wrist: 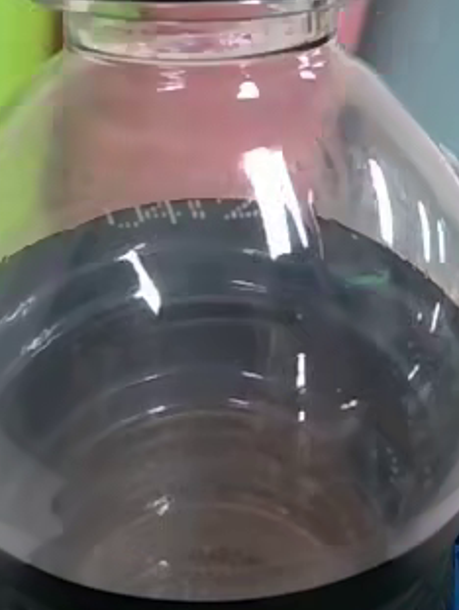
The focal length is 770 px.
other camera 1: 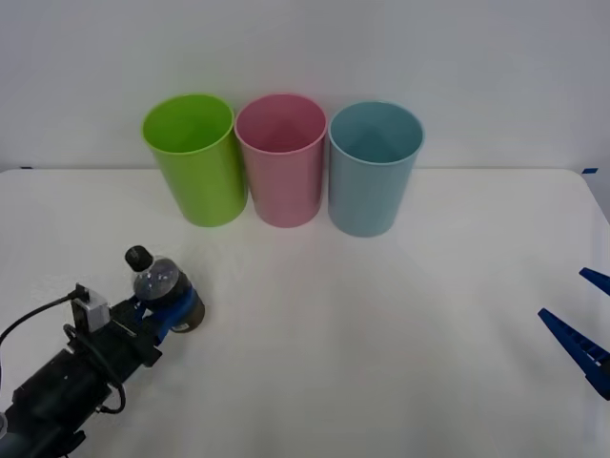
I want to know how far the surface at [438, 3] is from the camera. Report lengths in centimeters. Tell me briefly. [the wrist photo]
I'd say 37.5 cm.

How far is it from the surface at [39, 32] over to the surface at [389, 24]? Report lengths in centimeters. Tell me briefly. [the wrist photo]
That's roughly 19.1 cm.

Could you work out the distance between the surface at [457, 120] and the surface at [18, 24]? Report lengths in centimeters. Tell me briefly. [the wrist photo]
I'd say 23.7 cm.

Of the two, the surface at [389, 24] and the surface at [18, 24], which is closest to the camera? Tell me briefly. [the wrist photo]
The surface at [18, 24] is closer.

